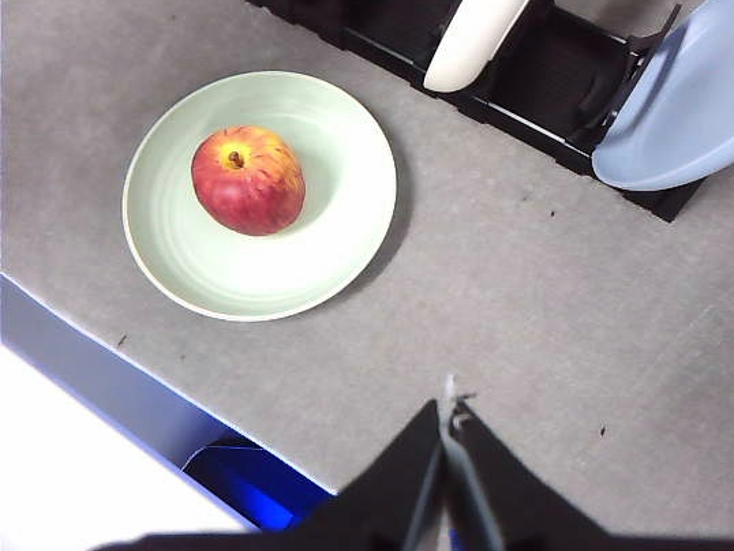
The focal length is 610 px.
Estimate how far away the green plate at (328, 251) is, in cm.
43.9
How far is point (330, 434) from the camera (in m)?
0.42
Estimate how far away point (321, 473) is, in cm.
41.7
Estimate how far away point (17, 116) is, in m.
0.49
